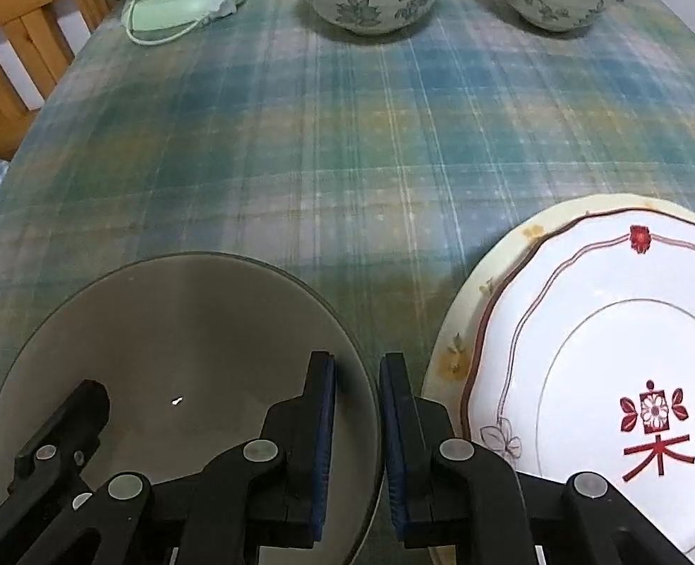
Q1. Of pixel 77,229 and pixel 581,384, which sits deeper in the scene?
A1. pixel 77,229

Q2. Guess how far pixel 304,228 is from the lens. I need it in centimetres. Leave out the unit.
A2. 22.2

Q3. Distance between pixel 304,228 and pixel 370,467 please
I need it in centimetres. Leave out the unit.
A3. 14.7

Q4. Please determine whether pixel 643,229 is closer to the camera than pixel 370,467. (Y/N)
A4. N

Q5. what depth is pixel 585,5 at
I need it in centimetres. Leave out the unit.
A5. 24.7

